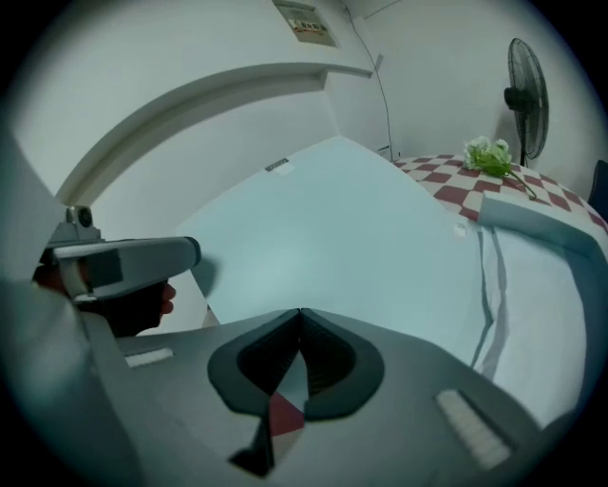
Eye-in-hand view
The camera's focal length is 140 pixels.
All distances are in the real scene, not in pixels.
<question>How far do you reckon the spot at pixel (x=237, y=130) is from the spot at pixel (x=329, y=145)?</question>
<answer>0.766 m</answer>
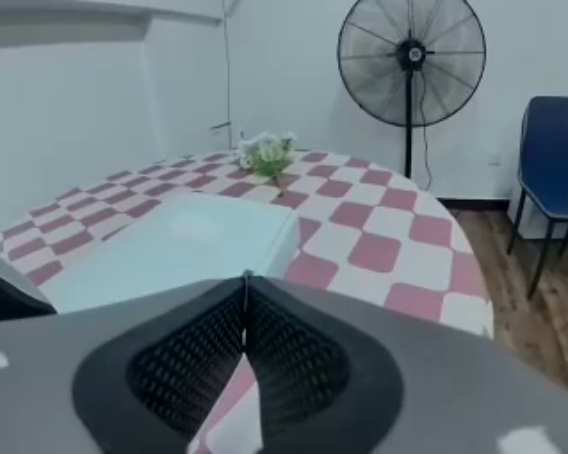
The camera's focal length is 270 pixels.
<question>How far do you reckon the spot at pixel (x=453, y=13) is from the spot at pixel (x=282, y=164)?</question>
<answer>1.205 m</answer>
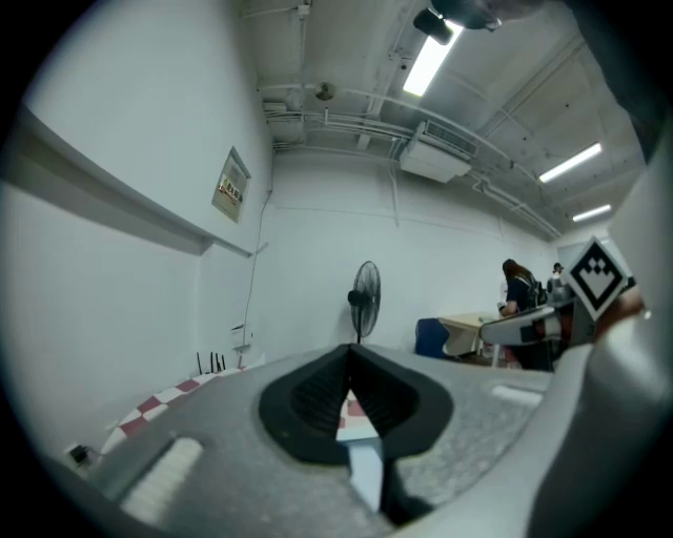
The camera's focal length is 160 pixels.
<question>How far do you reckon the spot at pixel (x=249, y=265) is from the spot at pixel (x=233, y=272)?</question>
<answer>0.315 m</answer>
